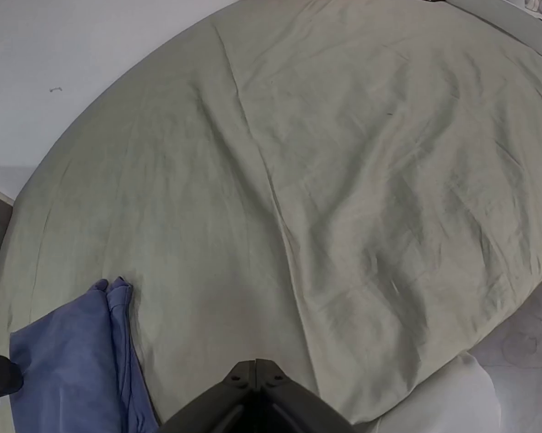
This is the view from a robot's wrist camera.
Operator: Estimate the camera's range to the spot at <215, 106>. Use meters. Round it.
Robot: 0.35 m
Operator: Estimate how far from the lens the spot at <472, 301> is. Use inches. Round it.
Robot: 5 in
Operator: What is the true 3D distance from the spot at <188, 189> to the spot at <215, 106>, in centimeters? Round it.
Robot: 15 cm
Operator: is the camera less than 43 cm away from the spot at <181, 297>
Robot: yes
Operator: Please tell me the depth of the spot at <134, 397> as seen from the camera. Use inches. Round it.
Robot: 6 in
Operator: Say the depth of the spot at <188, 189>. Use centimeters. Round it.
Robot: 27 cm
